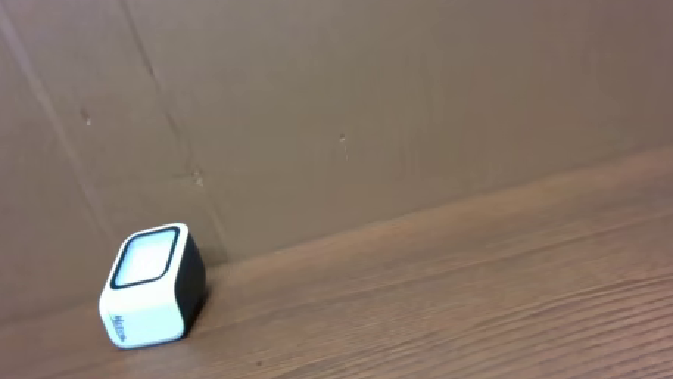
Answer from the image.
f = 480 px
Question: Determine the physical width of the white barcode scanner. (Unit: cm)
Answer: 11.3

